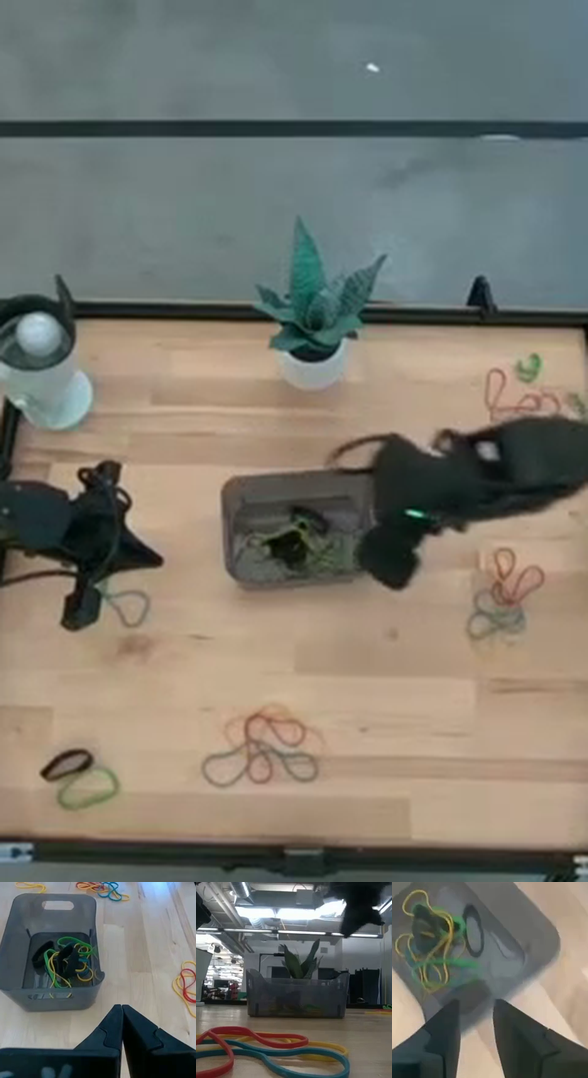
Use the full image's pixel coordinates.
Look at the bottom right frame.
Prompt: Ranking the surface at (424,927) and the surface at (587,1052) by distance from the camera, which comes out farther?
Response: the surface at (424,927)

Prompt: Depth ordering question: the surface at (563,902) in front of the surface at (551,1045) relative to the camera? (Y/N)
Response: N

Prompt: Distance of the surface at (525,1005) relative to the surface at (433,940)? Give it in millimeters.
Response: about 133 mm

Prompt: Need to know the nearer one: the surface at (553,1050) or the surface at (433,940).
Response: the surface at (553,1050)

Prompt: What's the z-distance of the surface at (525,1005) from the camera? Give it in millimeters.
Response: about 276 mm

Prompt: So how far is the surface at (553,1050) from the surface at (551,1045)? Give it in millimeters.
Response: about 3 mm

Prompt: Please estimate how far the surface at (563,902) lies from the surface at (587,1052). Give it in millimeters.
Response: about 256 mm

